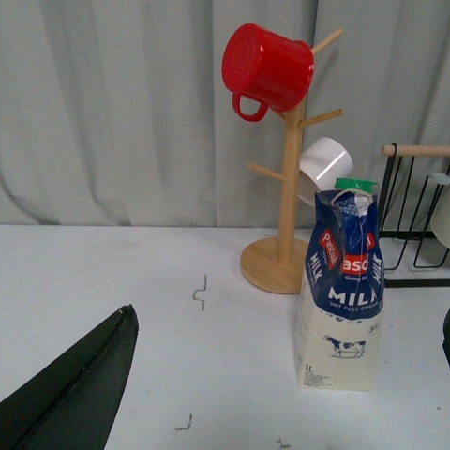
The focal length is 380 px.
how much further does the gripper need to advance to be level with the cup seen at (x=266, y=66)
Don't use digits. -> Three hundred three millimetres.
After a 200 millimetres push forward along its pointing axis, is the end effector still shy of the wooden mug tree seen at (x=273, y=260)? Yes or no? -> Yes.
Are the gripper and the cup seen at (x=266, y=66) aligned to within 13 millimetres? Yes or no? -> No.
